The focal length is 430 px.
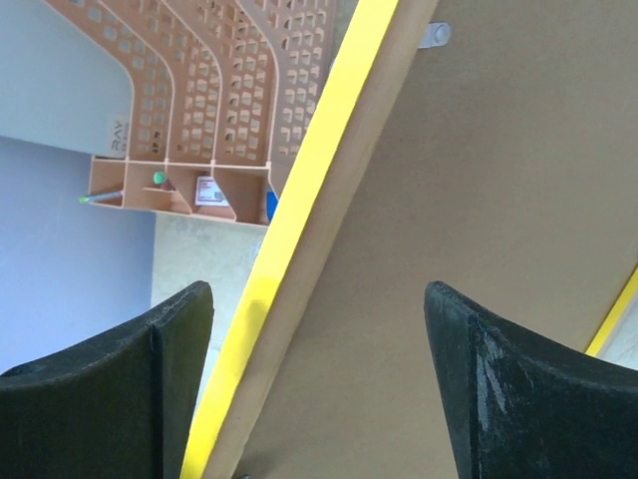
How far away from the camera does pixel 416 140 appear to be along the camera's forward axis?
0.523ft

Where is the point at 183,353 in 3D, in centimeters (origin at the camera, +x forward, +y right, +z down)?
(11.9, -3.7, 3.1)

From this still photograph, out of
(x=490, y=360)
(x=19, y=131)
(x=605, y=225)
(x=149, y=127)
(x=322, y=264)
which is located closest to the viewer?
(x=490, y=360)

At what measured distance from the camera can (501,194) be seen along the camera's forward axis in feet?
0.657

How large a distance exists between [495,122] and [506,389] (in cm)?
12.9

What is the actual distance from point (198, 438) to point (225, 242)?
0.457 m

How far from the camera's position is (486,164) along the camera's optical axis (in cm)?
18.7

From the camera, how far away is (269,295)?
13.8 centimetres

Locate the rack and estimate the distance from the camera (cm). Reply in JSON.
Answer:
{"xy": [221, 100], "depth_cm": 48.2}

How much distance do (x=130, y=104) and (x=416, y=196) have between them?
0.541 meters

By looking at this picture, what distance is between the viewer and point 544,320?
27.4cm

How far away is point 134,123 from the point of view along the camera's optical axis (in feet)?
1.860

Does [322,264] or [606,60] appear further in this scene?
[606,60]

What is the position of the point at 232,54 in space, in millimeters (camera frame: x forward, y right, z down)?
(486, -96, -206)

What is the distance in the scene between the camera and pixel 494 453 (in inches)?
3.55

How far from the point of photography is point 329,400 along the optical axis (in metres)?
0.186

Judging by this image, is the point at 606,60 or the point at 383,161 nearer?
the point at 383,161

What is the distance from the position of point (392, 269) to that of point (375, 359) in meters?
0.044
